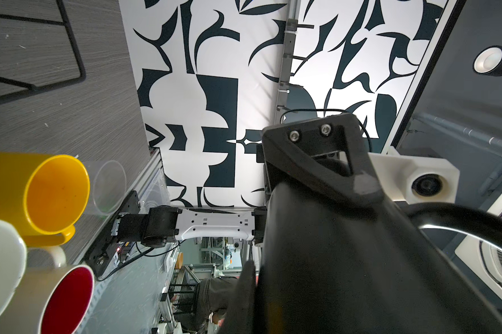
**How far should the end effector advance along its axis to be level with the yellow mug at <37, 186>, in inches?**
Approximately 5.2 in

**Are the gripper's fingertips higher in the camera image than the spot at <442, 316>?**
Yes

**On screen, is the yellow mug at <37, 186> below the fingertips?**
No

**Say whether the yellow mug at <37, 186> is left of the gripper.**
Yes

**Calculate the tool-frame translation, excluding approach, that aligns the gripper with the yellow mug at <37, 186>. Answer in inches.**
Left: 10.8 in, down: 1.6 in

